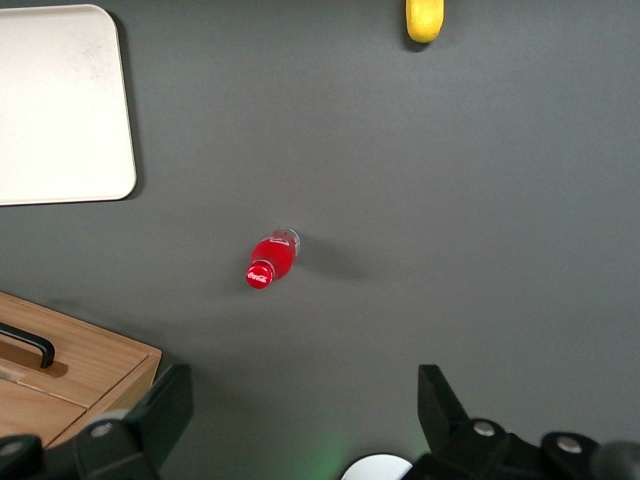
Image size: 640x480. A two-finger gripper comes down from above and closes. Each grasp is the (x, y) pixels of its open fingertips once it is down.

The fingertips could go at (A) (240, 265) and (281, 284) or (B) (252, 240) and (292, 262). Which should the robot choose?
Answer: A

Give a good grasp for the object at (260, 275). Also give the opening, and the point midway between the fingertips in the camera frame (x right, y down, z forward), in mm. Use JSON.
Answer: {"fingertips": [[245, 258], [281, 282]], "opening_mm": 50, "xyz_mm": [-70, 34, 442]}

